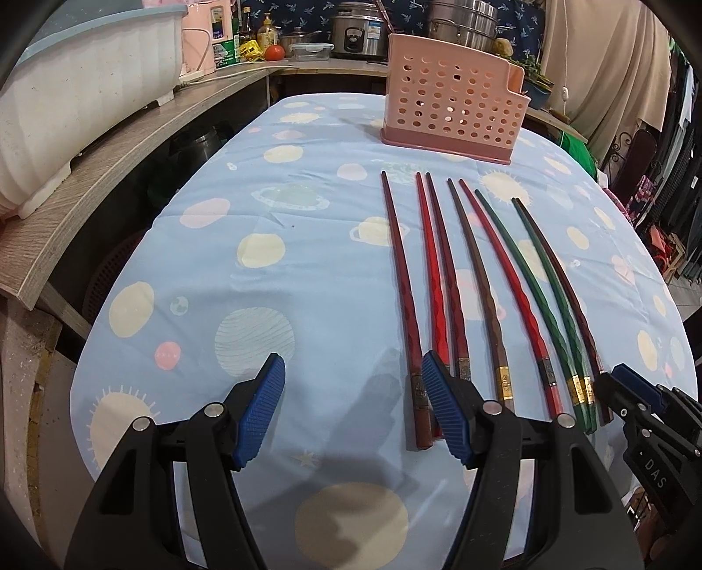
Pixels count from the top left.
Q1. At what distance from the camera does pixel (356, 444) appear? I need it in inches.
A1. 4.4

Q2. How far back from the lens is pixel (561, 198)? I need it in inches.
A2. 10.3

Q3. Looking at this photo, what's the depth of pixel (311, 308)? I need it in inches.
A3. 6.1

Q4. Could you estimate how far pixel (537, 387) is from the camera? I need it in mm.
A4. 127

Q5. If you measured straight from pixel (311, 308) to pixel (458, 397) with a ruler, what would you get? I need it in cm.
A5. 9.9

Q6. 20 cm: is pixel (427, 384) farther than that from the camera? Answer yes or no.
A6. no

